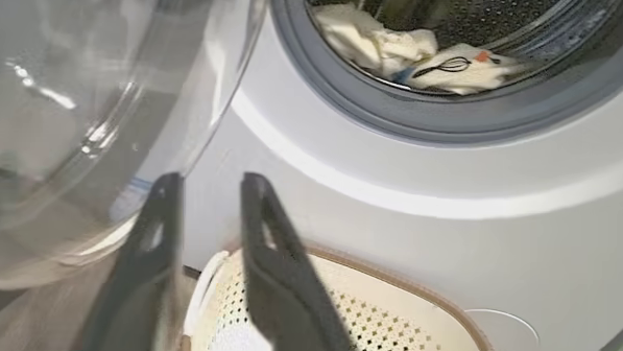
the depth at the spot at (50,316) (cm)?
About 60.8 cm

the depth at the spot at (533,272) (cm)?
About 58.0 cm

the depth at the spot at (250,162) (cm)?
About 55.0 cm

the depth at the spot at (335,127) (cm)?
About 53.3 cm

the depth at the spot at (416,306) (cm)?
About 60.8 cm

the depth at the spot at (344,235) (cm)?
About 59.5 cm

